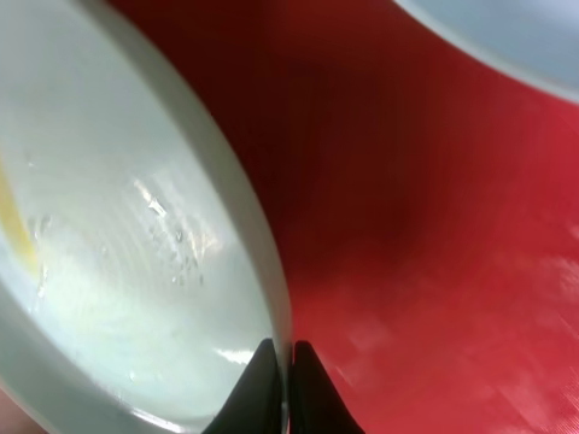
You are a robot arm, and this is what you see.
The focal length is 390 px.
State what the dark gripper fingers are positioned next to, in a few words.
The rim of the white dish

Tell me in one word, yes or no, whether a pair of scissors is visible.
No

Let me know whether the point at x=446, y=241 is farther from the camera than 5.4 inches. Return a boolean.
False

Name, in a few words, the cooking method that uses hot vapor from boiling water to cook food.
Steaming

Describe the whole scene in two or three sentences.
A close-up shows a white, shiny dish with water droplets or wet marks inside it, next to a glossy red surface. Dark gripper fingers meet the dish's rim at the bottom edge, and part of another pale, round-edged object shows at the top right. A yellow patch is visible at the left, inside the dish.

